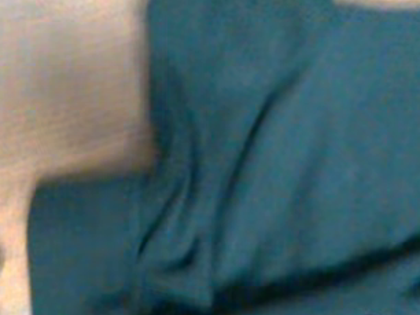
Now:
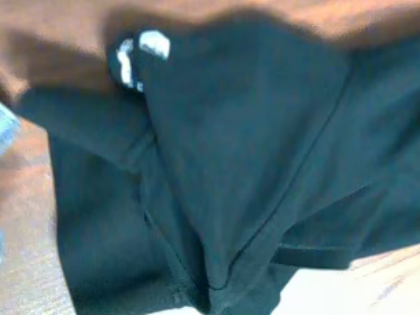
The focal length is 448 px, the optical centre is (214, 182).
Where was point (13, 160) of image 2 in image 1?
out of view
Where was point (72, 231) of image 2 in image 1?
out of view
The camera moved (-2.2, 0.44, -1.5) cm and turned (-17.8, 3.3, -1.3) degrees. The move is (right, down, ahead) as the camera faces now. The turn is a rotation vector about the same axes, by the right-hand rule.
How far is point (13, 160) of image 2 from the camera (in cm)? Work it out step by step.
Match in image 1: out of view, so can't triangulate
Depth ≈ 28.0 cm
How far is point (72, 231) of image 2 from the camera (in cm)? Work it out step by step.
Match in image 1: out of view, so can't triangulate
Depth ≈ 28.9 cm
